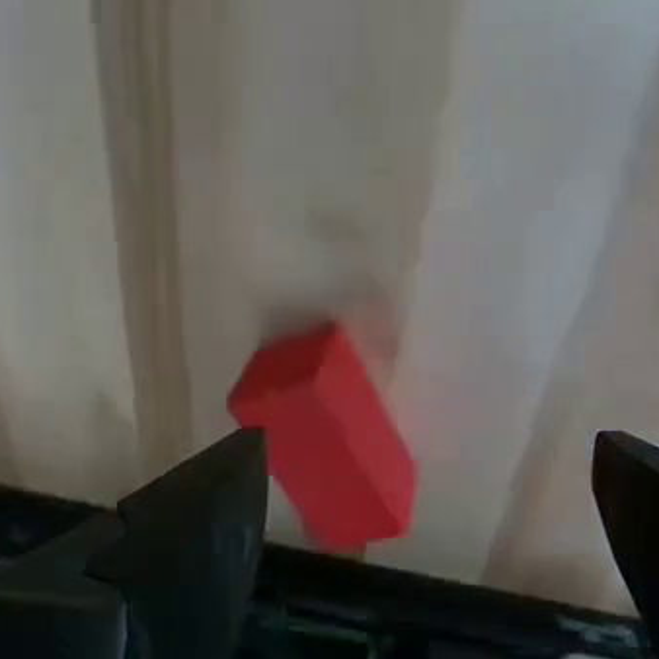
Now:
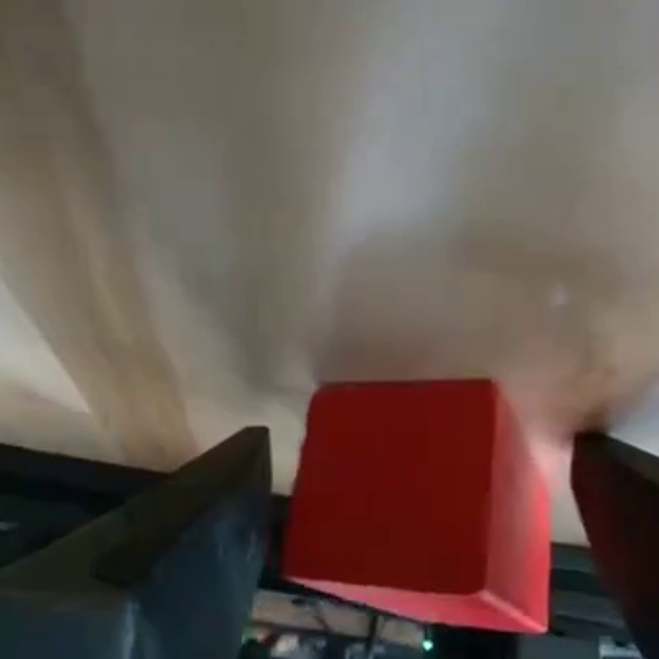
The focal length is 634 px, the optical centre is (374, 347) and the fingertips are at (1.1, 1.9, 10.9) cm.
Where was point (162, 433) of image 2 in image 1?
[178, 443]
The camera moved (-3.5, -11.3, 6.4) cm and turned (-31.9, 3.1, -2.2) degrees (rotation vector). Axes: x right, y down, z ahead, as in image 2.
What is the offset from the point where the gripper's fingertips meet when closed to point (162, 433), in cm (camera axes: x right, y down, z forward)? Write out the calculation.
Same point in image 1: (178, 443)
Lens distortion: small
Corrected for the turn = (178, 443) rotated by (31.9, -3.1, 2.2) degrees = (125, 63)
Shift in y = 63 - 433 = -370 px
Pixels from centre = 63 - 347 = -284 px
Depth = (focal length · move down - pixels from centre · move ahead) / shift = (634 · (-11.3) - (-284) · 6.4) / (-370) = (-7164.2 - (-1817.6)) / (-370) = -5346.6 / (-370) = 14.5 cm
Right of the camera = (x - centre x) · depth / focal length = (162 - 374) · 14.5 / 634 = -4.8 cm
Down from the camera = (y - centre y) · depth / focal length = (433 - 347) · 14.5 / 634 = 2.0 cm
Offset = (right, down, depth) - fingertips = (-4.8, 2.0, 14.5) - (1.1, 1.9, 10.9) = (-5.9, 0.1, 3.6) cm
Would closing now pinch that exact spot? no
